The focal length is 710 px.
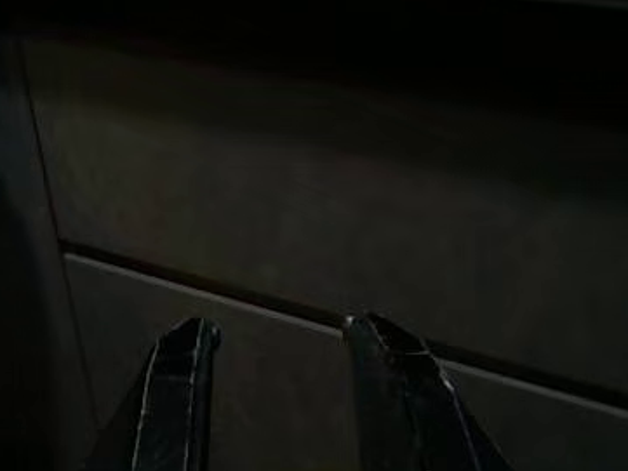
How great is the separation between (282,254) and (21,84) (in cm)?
22.3

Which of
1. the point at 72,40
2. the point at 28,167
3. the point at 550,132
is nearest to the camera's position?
the point at 550,132

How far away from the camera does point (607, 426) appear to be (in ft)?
1.548

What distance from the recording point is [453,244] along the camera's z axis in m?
0.442

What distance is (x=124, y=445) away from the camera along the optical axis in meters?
0.074

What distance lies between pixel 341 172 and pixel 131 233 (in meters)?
0.183

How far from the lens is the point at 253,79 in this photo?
1.396 ft

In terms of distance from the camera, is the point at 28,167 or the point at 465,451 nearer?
the point at 465,451

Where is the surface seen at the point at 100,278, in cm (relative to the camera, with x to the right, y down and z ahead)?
(-17.7, 3.5, 56.6)

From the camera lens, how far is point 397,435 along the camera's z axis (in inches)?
3.27

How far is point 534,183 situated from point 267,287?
0.199 meters

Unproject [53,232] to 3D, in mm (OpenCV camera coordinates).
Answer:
(-213, -4, 554)

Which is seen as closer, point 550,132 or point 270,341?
point 550,132

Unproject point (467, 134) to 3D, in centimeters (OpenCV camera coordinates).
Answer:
(8.2, -5.6, 40.2)

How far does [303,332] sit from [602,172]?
0.231 m

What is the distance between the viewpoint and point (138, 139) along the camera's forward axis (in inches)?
18.84

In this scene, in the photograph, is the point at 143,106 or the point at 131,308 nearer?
the point at 143,106

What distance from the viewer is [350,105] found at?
41.4cm

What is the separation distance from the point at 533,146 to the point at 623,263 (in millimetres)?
86

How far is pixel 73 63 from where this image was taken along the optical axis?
0.463m

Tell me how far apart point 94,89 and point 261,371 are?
24.9 cm

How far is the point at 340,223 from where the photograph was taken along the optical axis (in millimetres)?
461

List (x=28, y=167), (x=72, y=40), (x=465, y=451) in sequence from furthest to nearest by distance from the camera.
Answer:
1. (x=28, y=167)
2. (x=72, y=40)
3. (x=465, y=451)
